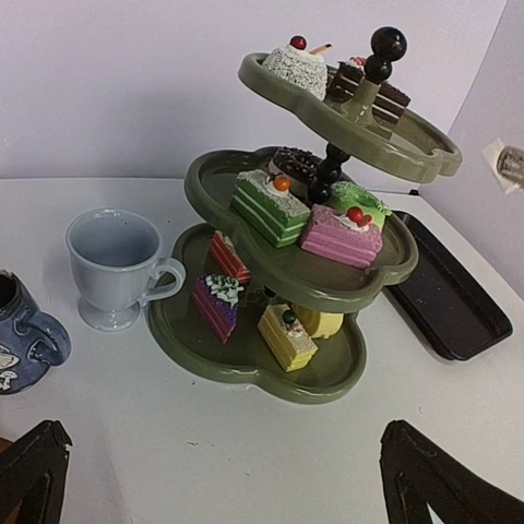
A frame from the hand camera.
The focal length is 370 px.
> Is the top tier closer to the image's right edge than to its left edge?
Yes
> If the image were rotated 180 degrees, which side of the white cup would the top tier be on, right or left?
Left
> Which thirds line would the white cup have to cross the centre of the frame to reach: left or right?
Right
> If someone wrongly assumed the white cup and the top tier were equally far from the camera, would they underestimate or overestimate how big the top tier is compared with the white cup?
Overestimate
